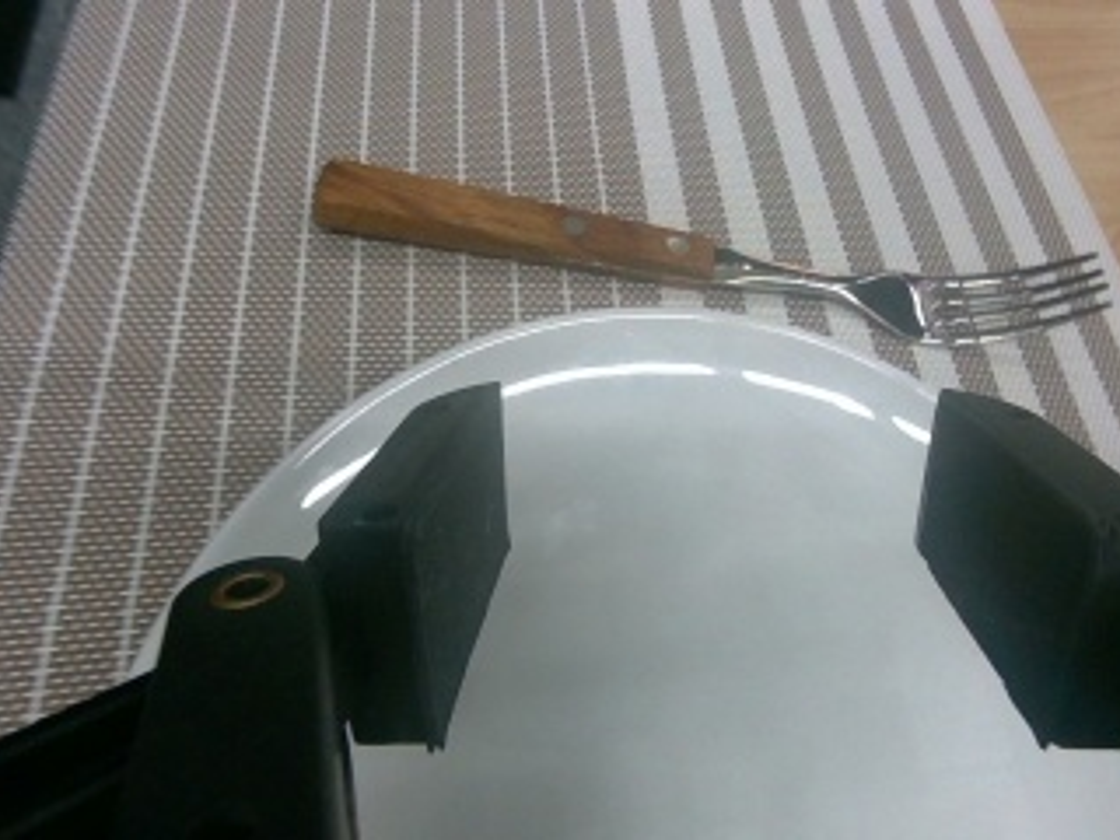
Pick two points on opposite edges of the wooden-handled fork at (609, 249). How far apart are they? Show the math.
Physical size ≈ 22.0 cm
Endpoints: (314, 212), (1102, 311)
Size in pixels = √((1102 - 314)² + (311 - 212)²) = 794 px
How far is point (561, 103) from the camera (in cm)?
22.5
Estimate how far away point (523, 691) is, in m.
0.15
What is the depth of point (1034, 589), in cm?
8.0
